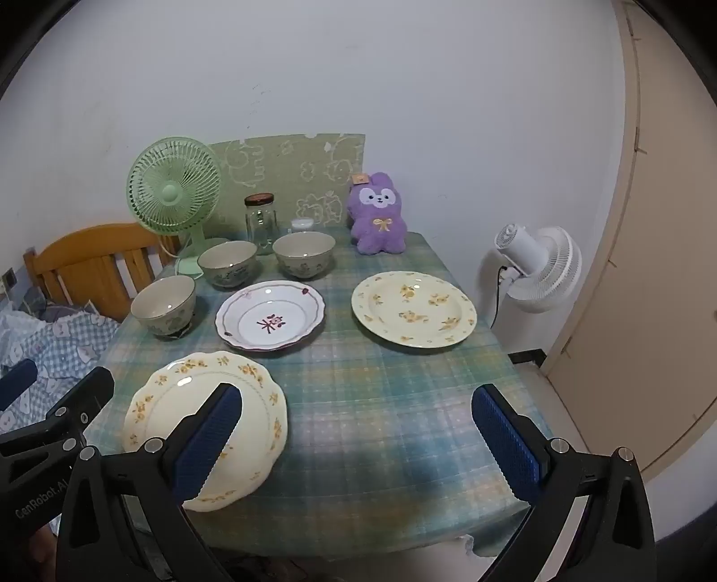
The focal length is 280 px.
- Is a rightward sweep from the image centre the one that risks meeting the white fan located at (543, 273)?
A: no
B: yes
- B
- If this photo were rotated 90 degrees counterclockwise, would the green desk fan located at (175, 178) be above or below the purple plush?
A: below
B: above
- A
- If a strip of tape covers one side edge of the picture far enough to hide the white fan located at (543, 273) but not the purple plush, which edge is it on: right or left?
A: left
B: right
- B
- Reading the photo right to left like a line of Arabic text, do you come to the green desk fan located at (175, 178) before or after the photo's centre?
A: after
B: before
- A
